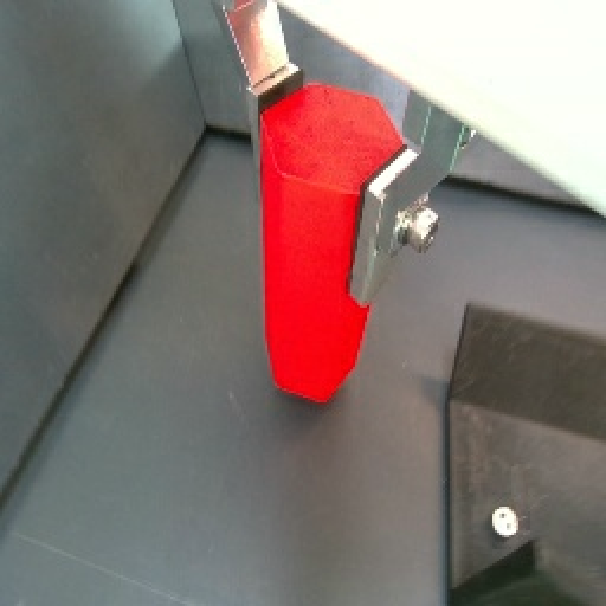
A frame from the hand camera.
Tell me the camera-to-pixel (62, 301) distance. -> 8.2in
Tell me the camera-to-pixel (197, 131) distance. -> 12.2in
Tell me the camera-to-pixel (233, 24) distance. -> 4.9in
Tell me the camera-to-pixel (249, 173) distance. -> 11.8in
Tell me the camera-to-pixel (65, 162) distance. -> 8.7in
